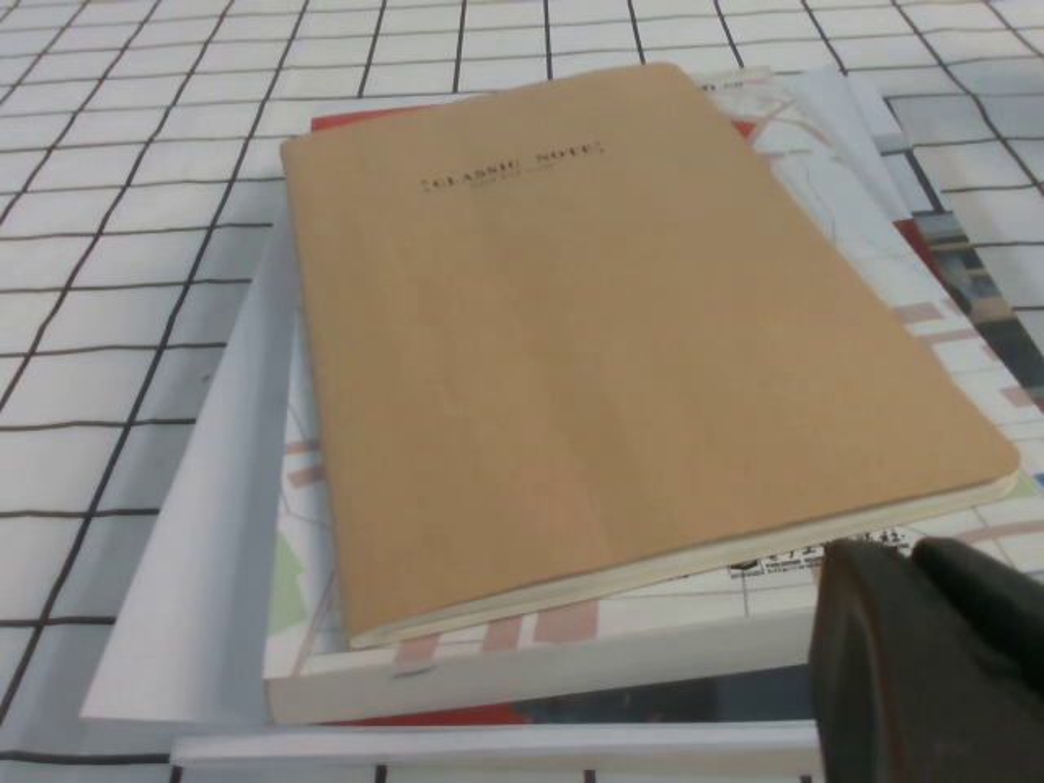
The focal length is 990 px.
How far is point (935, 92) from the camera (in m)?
0.472
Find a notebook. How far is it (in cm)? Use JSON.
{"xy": [566, 416], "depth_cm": 25.7}
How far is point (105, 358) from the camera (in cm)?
37.5
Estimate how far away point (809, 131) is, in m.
0.378
